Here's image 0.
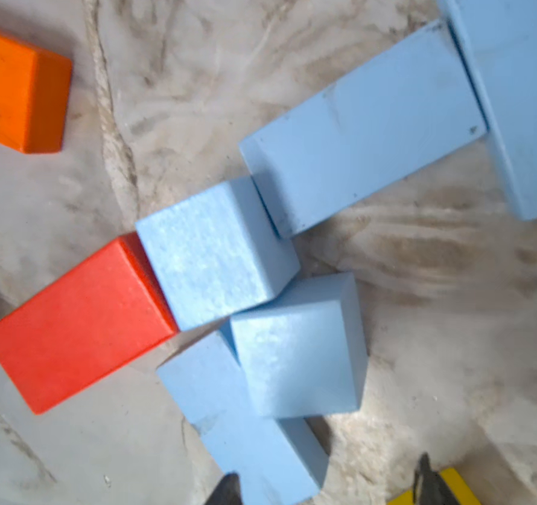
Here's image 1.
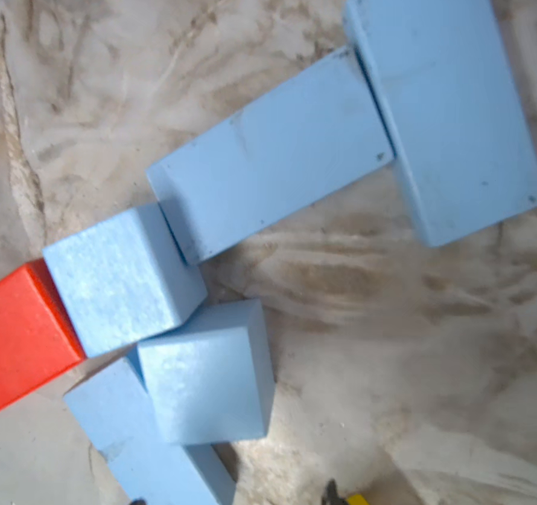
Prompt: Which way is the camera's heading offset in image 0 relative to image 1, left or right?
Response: left

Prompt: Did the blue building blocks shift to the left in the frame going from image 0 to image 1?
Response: yes

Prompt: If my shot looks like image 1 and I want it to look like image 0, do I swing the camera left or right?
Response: left

